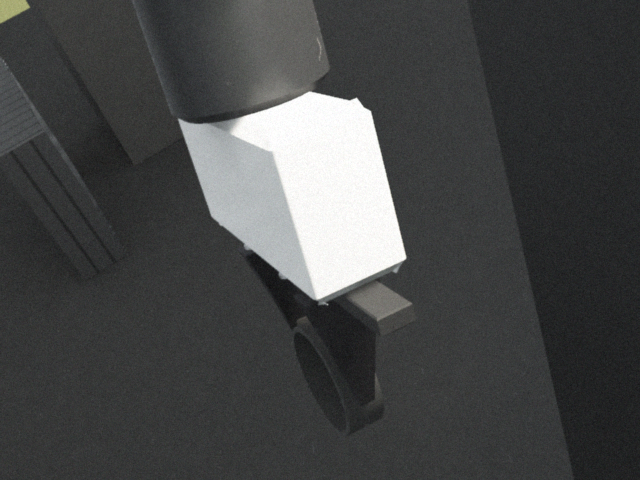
How long would a straight line from point column 280, row 287 to point column 138, row 302 be in centimeters? Just the number. 180.2
Between point column 518, row 453 and point column 258, row 267, how far is it in centimeters? Just the number. 118.8
How far is point column 153, row 48 from me, looking through this camera in centimeters? Just the number. 22.0
How far does point column 280, row 287 lie from the point of view of this shot in centimeters? Just the number. 28.6
